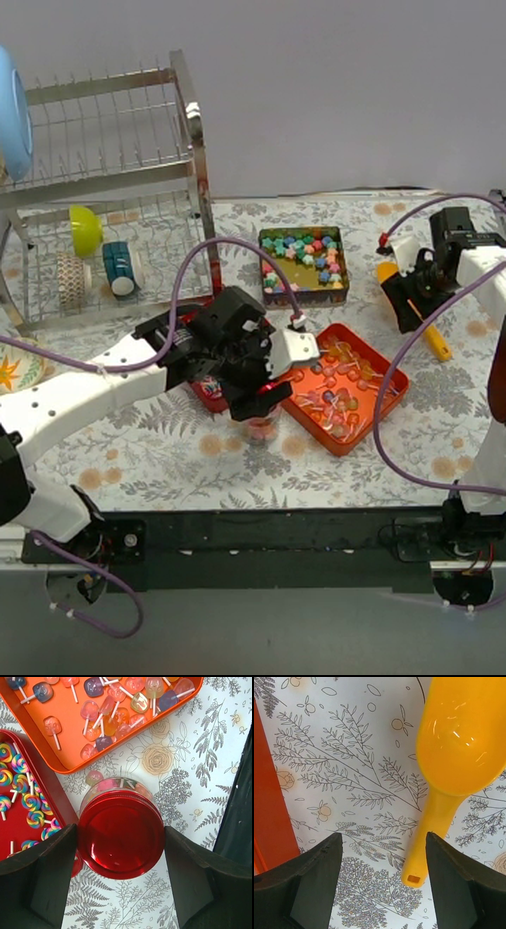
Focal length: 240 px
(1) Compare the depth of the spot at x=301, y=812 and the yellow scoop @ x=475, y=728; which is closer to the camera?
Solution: the yellow scoop @ x=475, y=728
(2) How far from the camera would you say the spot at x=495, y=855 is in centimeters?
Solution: 22.6 cm
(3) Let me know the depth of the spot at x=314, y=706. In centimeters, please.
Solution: 17.5 cm
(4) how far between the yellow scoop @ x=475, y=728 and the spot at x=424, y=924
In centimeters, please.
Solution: 23.0 cm
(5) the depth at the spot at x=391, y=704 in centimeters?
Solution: 17.2 cm
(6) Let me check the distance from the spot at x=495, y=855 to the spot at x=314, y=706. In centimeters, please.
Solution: 20.9 cm
